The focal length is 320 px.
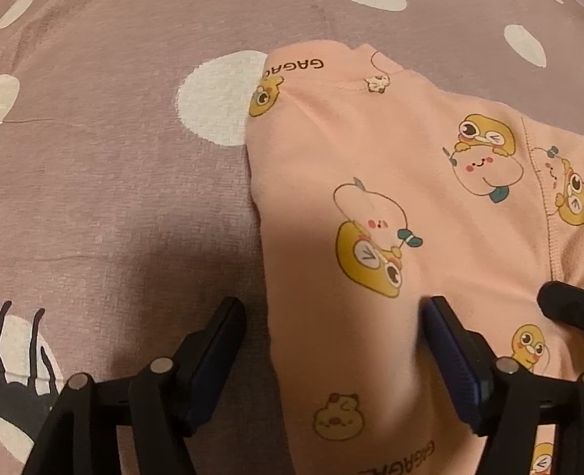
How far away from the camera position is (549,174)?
0.383ft

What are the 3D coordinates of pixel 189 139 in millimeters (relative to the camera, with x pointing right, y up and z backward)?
(-50, 46, -141)

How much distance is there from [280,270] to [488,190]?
99 mm

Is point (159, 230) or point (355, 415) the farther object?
point (159, 230)

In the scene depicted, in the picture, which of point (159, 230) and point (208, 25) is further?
point (208, 25)

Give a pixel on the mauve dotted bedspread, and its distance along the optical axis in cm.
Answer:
(106, 143), 13.4 cm

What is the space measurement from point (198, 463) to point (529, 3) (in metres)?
0.55

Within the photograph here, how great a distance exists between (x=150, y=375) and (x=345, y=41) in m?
0.22

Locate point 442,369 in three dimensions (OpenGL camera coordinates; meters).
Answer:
(0.044, -0.041, -0.082)

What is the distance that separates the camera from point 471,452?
0.08 meters

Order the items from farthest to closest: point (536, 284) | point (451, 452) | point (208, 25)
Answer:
point (208, 25) → point (536, 284) → point (451, 452)

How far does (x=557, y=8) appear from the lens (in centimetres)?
24.3

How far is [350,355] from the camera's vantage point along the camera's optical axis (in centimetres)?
8.5

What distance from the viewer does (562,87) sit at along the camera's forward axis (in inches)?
9.15

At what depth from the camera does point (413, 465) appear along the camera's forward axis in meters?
0.08

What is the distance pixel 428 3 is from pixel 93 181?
32.2 centimetres

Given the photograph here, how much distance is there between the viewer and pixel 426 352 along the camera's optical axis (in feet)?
0.31

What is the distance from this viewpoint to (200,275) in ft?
0.40
